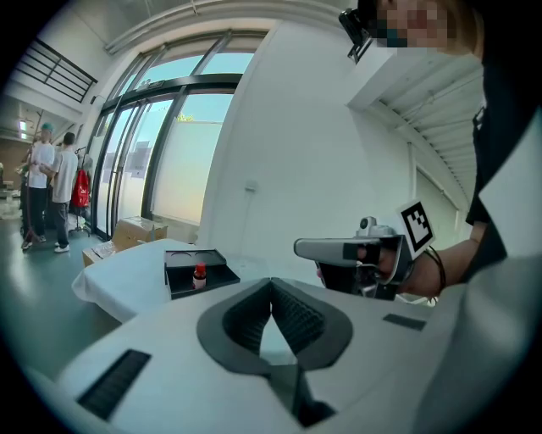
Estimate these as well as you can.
Question: is pixel x=333, y=258 more distant from the lens than pixel x=268, y=143
Return a boolean.
Answer: False

Question: In this image, is pixel x=318, y=179 over 200 cm away from the camera? Return a boolean.
Answer: False

Question: For this image, determine the depth of pixel x=180, y=177.
Answer: 130.5 cm

Question: Estimate the true distance between pixel x=268, y=143 and pixel x=258, y=137.
Answer: 9.9 cm

Question: Is it more than 80 cm from the camera to pixel x=208, y=145? Return a boolean.
Answer: True

Question: What's the distance from my viewpoint to pixel x=258, y=137?
Answer: 100.2 cm

Question: Find the distance between pixel x=327, y=139 and the camera.
Answer: 103.4 cm

